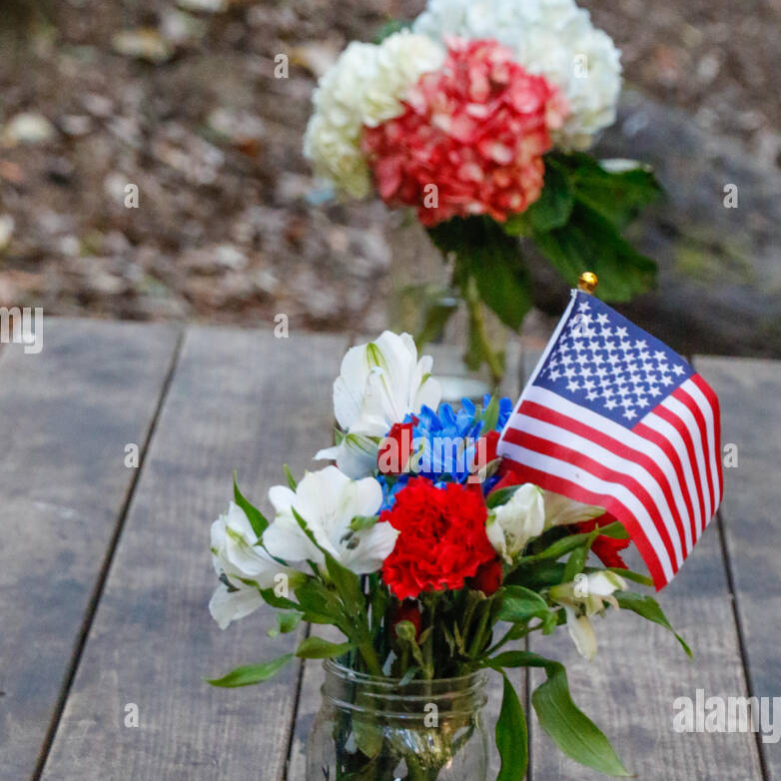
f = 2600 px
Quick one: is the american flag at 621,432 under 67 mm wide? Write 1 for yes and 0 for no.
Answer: 0
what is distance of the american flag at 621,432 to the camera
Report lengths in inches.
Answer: It's about 53.0 in away.
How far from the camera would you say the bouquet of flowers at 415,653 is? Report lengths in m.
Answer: Its depth is about 1.321 m.
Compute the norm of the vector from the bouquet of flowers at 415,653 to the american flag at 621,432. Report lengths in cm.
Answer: It comes to 15.7 cm.
